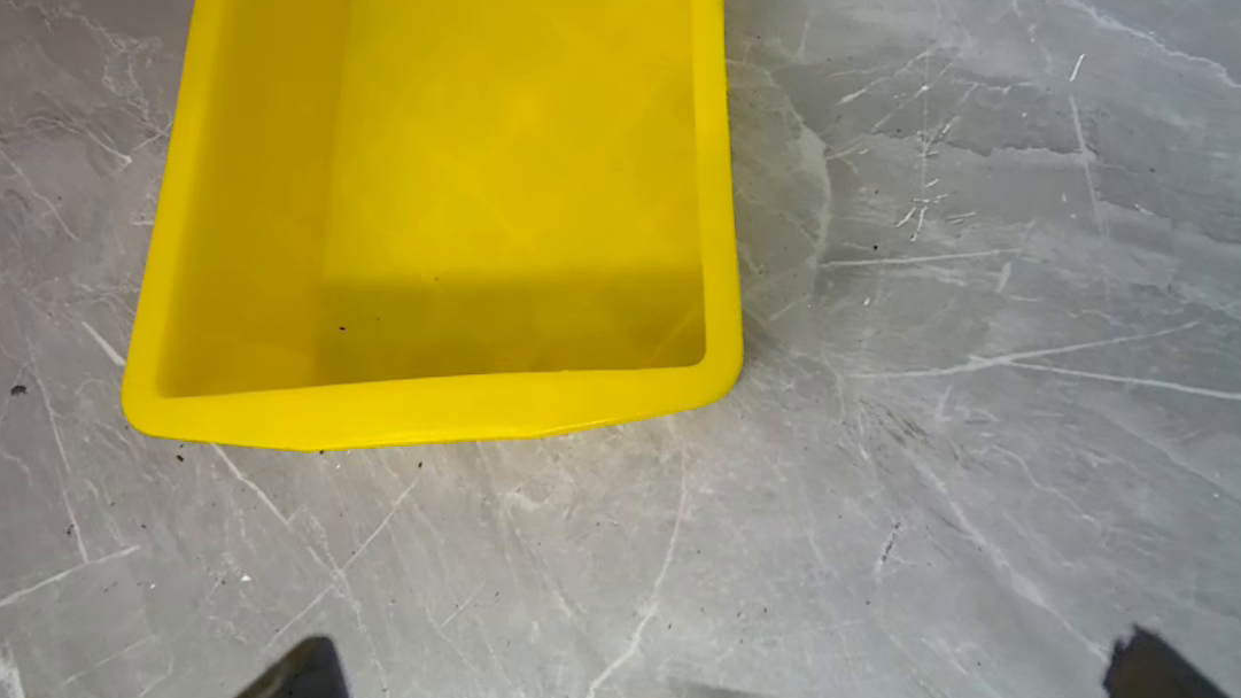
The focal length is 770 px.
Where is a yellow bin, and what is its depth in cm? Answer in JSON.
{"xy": [442, 258], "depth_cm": 30.0}
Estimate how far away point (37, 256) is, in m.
0.326
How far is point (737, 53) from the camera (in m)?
0.315
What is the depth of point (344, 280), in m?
0.302
